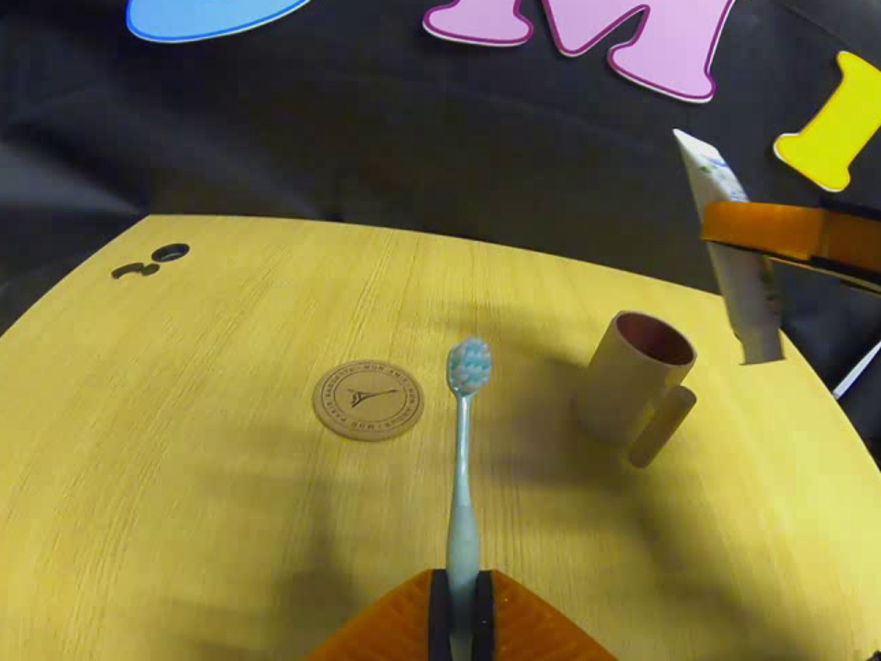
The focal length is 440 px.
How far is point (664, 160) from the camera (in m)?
0.47
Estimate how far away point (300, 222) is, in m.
0.57
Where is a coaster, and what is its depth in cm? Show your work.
Location: (367, 400)
Endpoints: (313, 400), (424, 400)
Span in pixels = 424 - 313 = 111 px
Real span ≈ 8.9 cm
Distance = focal length × real span / span in pixels = 440 × 8.9 / 111 = 35.3 cm
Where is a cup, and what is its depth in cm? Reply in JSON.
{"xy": [632, 378], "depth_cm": 31.4}
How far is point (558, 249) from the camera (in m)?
0.62
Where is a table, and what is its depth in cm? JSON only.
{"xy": [138, 501], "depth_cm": 22.4}
